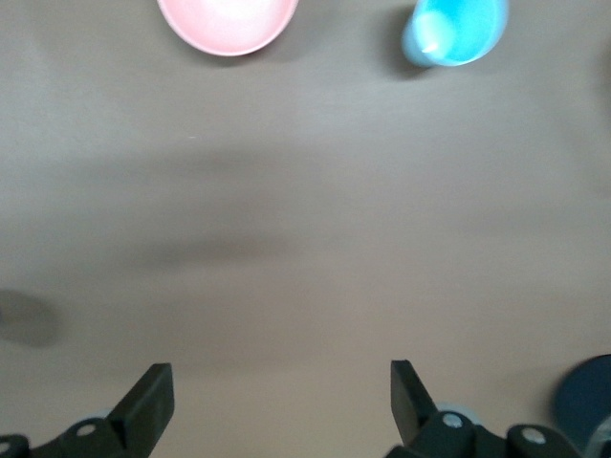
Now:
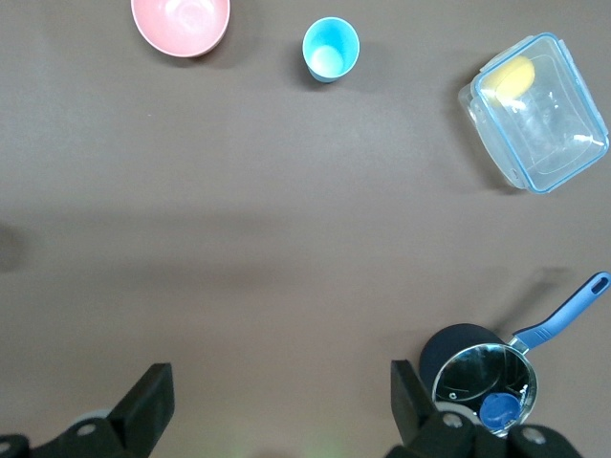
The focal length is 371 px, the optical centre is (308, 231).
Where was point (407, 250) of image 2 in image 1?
[540, 274]
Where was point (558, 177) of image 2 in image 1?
out of view
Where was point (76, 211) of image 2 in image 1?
[117, 271]
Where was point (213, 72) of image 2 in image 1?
[274, 69]
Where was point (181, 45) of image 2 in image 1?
[228, 40]
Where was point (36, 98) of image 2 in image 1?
[44, 133]
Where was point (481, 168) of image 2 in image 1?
out of view
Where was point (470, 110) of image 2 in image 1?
out of view
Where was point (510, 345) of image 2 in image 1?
out of view
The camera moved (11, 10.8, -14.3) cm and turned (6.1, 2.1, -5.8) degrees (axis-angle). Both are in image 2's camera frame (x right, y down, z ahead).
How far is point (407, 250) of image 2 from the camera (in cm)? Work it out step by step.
Same point in image 1: (540, 274)
Lens distortion: small
Without the rotation = (540, 274) rotated by (-6.1, -2.1, 5.8) degrees = (519, 336)
Shift in x = 519 - 407 = 112 px
Pixels from centre = 519 - 308 = 211 px
Depth = (focal length · move right - pixels from centre · move ahead) / shift = (371 · 11 - 211 · (-14.3)) / 112 = (4081 - (-3017.3)) / 112 = 7098.3 / 112 = 63.4 cm
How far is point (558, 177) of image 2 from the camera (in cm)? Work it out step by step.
Same point in image 1: out of view, so can't triangulate
Depth ≈ 54.2 cm
